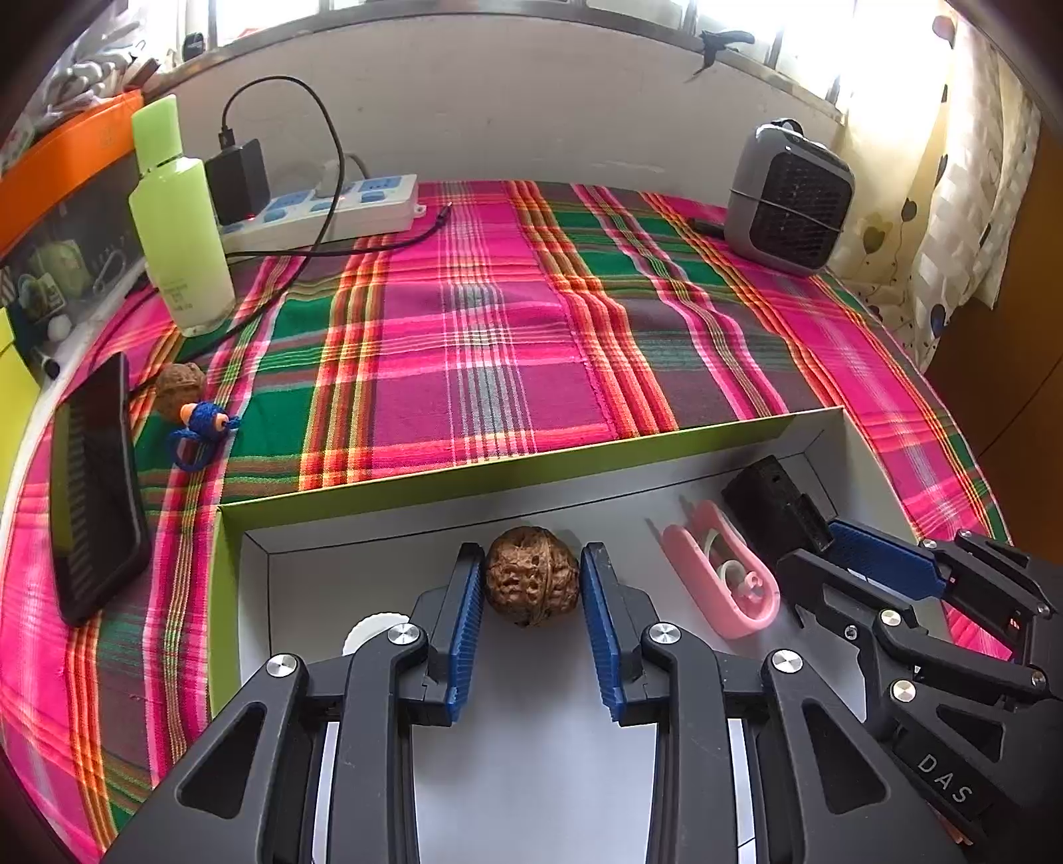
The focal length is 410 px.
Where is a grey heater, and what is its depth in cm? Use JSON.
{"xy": [791, 193], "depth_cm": 23.7}
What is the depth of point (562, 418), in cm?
16.9
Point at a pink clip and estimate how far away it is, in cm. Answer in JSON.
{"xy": [732, 586], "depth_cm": 11.8}
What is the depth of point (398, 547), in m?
0.127
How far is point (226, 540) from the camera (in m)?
0.093
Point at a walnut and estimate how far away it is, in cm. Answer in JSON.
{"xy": [533, 574], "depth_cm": 10.5}
